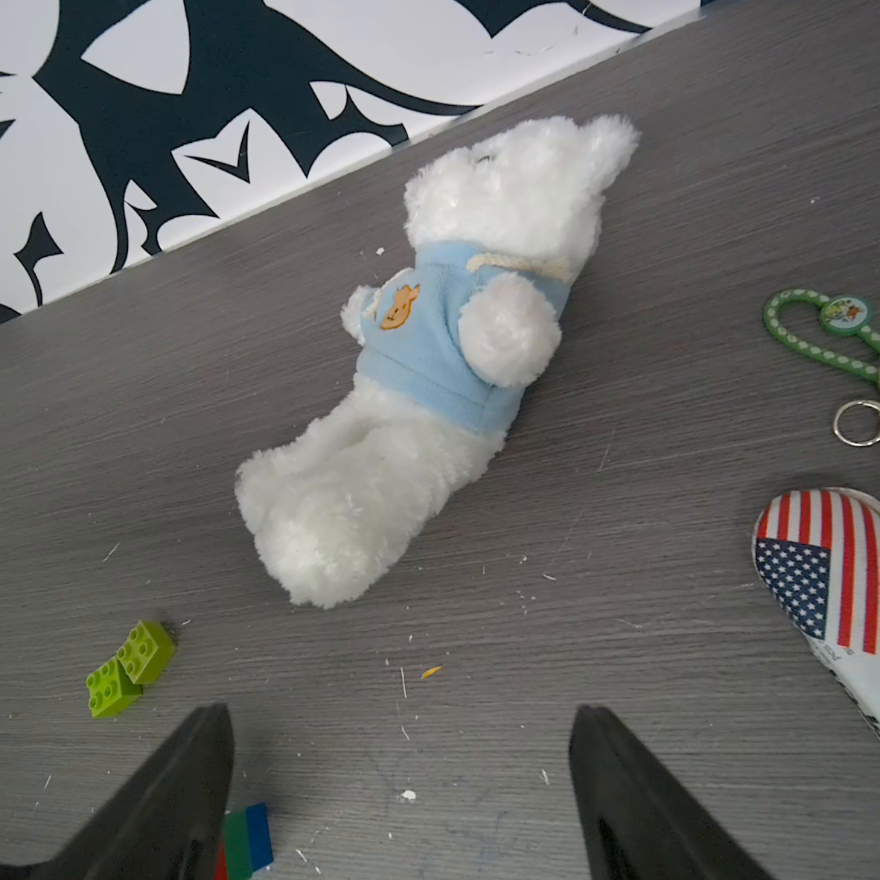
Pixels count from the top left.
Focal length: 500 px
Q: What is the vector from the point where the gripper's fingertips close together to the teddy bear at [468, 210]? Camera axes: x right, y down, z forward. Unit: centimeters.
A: (3.3, -17.8, 19.6)
